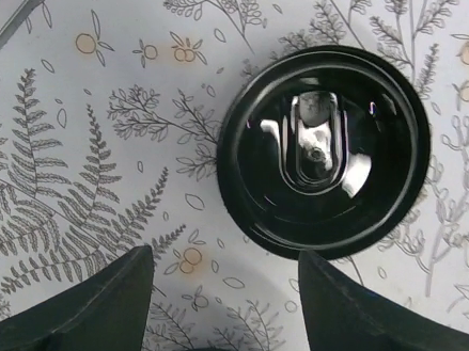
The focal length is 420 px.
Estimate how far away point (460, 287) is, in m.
0.214
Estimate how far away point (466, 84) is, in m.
0.190
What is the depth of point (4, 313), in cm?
20.6
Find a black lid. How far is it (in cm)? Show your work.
Pixel: (325, 145)
Opposite edges: (217, 152), (428, 152)
Apparent size = 428 − 217 = 211 px
Real size ≈ 8.9 cm
Distance = focal length × real size / apparent size = 420 × 8.9 / 211 = 17.7 cm
